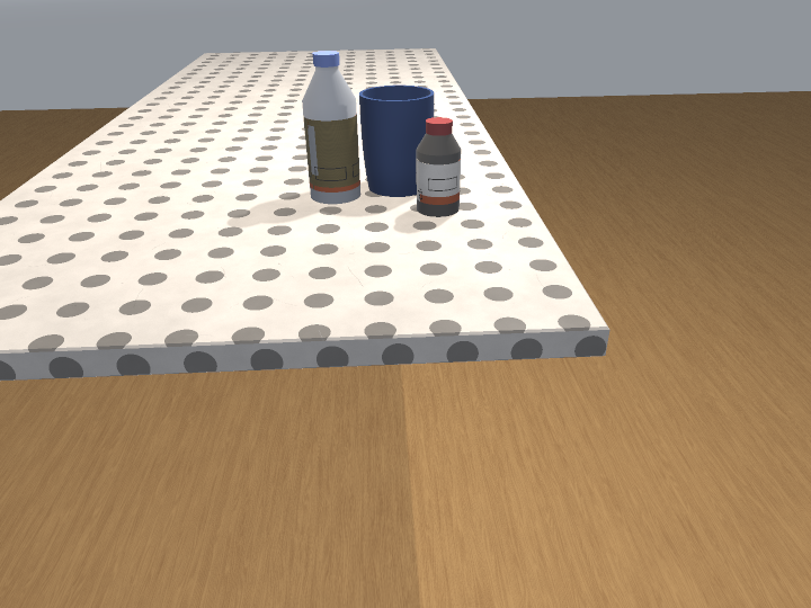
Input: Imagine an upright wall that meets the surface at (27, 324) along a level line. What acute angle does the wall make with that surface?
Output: 90°
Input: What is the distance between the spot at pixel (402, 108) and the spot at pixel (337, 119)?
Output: 7.7 cm
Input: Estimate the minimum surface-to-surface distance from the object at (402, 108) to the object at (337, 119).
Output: 0.7 cm
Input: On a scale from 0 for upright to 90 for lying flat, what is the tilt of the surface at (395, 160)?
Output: 4°
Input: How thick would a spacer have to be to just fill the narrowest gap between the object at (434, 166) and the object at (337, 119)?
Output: 8.0 cm
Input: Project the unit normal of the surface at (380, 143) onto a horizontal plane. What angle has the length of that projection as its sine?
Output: 88°
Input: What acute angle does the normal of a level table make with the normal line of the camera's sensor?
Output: 60°
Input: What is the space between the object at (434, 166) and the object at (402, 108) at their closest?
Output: 2.3 cm
